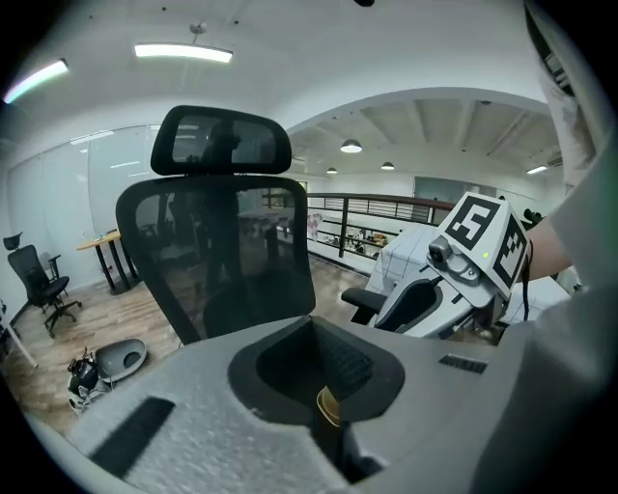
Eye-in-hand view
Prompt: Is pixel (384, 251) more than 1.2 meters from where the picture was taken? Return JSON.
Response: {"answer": false}

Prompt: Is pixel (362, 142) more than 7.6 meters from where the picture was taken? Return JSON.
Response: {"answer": false}

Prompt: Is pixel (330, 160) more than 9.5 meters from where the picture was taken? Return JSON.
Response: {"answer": false}

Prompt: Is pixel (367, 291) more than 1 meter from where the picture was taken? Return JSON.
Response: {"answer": false}

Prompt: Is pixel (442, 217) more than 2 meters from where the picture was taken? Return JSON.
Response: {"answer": true}

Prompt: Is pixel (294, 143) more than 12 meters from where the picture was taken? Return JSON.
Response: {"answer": false}

